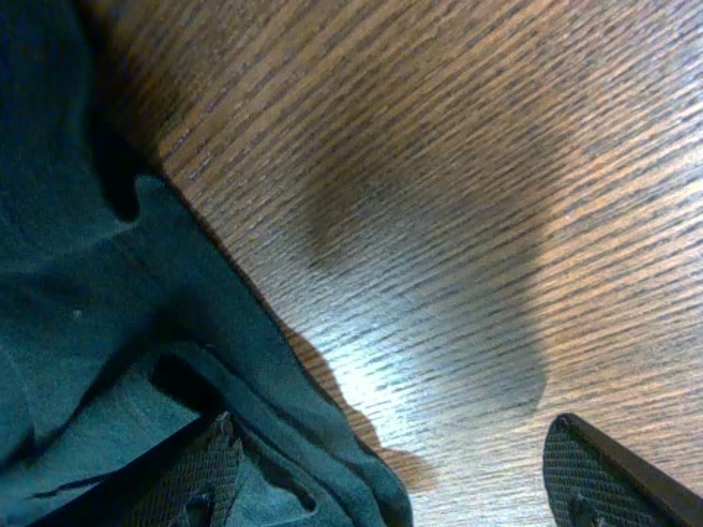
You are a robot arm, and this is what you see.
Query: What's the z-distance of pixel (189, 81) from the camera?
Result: 87 mm
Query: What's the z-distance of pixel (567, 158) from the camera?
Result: 72 mm
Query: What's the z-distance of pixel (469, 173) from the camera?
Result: 78 mm
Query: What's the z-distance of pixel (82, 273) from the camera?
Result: 118 mm
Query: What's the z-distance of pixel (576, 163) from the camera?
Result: 72 mm
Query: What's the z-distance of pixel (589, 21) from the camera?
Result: 62 mm
